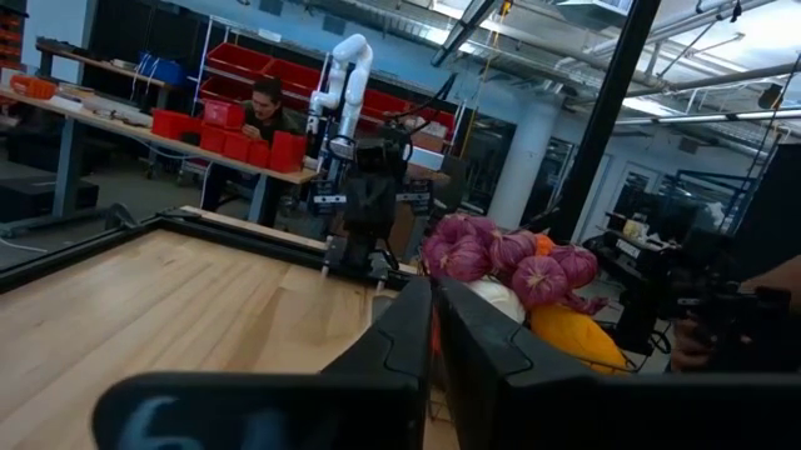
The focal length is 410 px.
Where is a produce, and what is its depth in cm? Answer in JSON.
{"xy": [541, 288], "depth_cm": 37.5}
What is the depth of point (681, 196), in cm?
528.6
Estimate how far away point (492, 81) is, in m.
5.336
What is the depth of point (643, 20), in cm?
69.5
